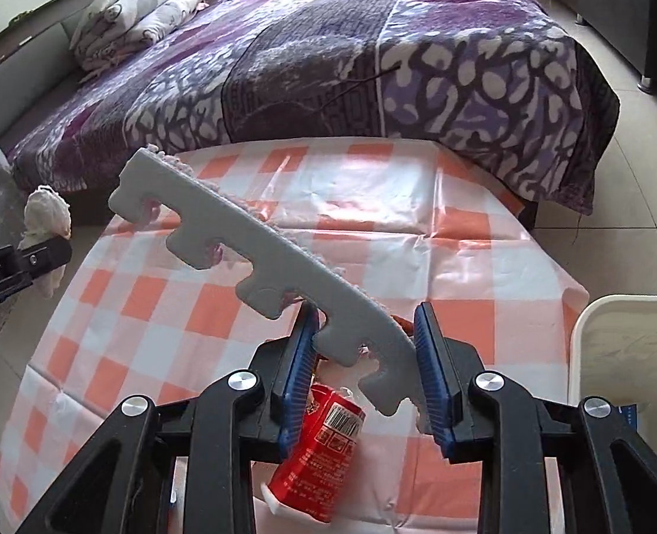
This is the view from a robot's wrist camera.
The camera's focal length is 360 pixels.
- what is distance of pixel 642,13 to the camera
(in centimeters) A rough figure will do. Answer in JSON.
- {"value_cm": 52}
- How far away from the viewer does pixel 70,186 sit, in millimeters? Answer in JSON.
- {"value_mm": 854}
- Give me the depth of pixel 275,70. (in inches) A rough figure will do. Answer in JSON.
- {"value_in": 19}
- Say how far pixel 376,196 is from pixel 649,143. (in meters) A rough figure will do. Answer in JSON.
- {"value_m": 0.80}
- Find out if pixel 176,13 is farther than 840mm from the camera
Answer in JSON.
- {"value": true}
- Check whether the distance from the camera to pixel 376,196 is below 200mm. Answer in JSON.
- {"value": false}
